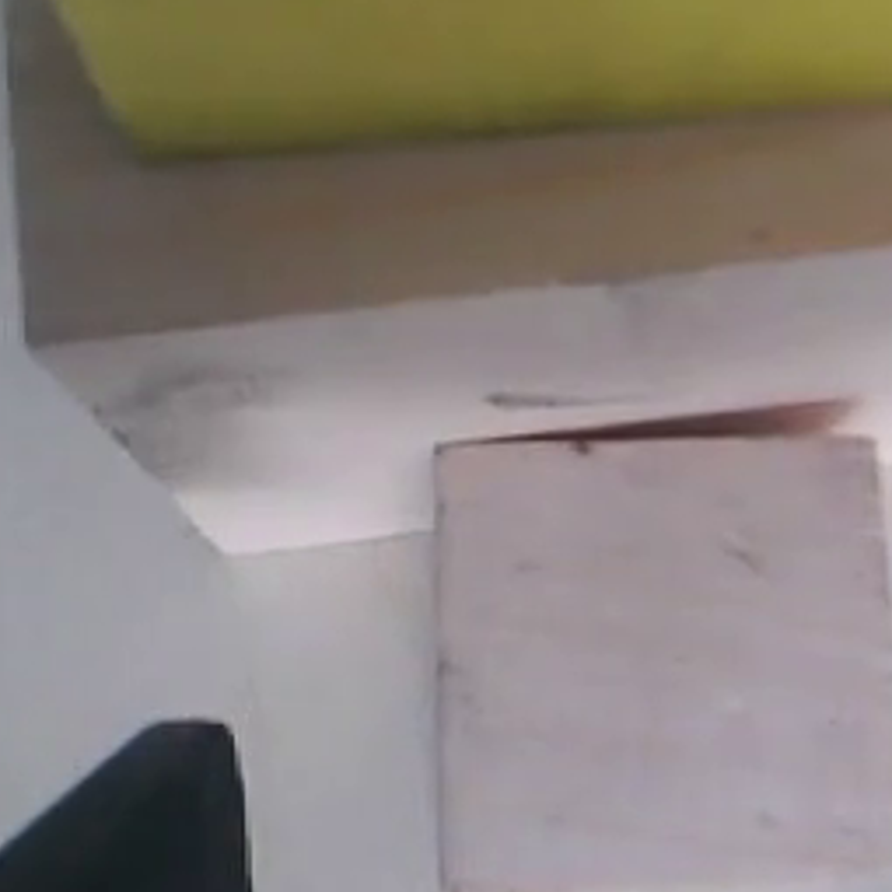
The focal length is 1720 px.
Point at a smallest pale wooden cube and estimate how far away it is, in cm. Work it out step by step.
Position in the image: (666, 652)
Endpoints: (667, 443), (677, 883)
Size in pixels = sqrt((677 - 667)^2 + (883 - 443)^2) = 440 px
Real size: about 3.7 cm
Depth = focal length * real size / size in pixels = 1720 * 3.7 / 440 = 14.5 cm
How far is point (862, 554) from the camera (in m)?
0.150
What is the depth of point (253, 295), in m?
0.113
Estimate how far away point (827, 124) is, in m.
0.118
